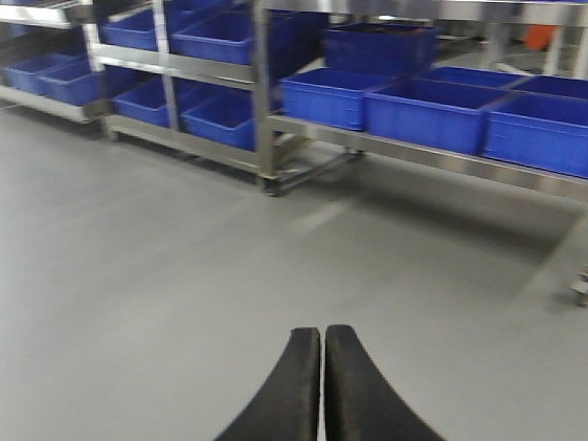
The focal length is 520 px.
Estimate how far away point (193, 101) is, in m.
2.850
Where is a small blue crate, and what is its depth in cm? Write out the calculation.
Pixel: (381, 49)
Opposite edges: (326, 46), (435, 52)
Span in the image = √((435 - 326)² + (52 - 46)²) = 109 px
Real span ≈ 49.8 cm
Depth = focal length × real span / span in the image = 520 × 49.8 / 109 = 237.6 cm
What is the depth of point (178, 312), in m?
1.666
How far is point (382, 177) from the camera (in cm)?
266.6
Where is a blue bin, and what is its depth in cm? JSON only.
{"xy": [561, 135], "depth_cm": 160.4}
